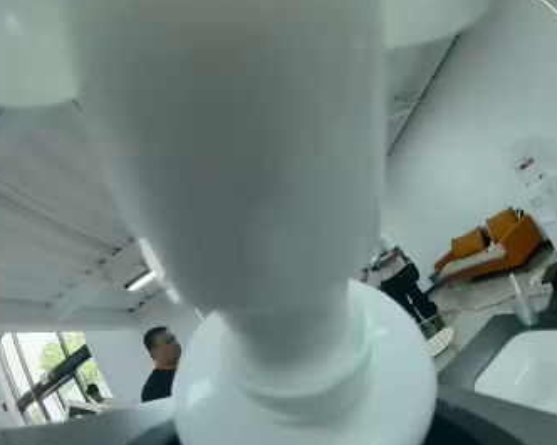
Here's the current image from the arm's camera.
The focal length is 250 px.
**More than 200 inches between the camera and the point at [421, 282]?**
no

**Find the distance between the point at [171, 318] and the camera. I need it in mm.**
4125 millimeters

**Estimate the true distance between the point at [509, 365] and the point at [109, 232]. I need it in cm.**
311.7 centimeters

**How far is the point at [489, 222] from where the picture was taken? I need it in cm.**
272.8 centimeters

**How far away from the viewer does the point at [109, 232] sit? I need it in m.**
2.431 meters

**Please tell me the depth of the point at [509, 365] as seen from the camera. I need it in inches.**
19.5 inches

